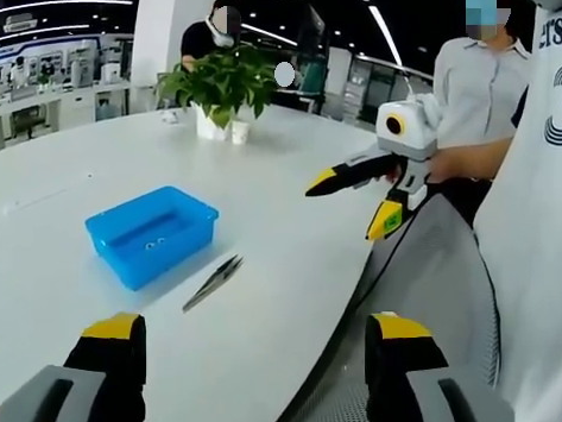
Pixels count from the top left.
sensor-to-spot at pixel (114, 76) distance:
2.59 m.
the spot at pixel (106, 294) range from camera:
0.24 m.
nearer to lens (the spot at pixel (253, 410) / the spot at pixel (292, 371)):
The spot at pixel (253, 410).
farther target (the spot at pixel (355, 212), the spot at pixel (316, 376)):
The spot at pixel (355, 212).
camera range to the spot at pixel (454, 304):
0.21 m.
